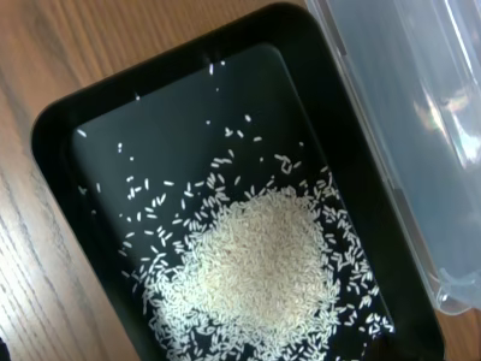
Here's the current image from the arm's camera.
Question: does the black tray near [272, 46] fall within 10cm of gripper tips
(yes/no)
Answer: No.

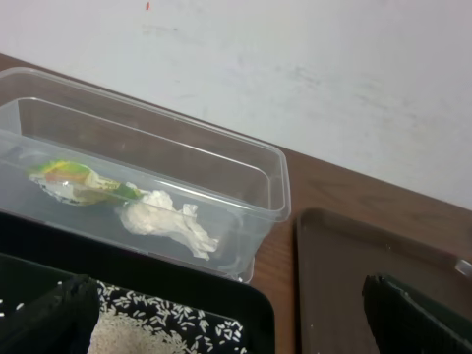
Question: does the large dark brown serving tray near [348, 250] fall within 49cm of gripper tips
(yes/no)
Answer: Yes.

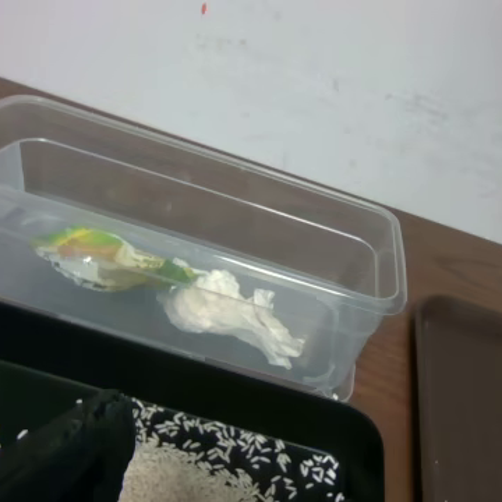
Question: does the large dark brown serving tray near [488, 356] fall within 20cm of gripper tips
(yes/no)
Answer: No.

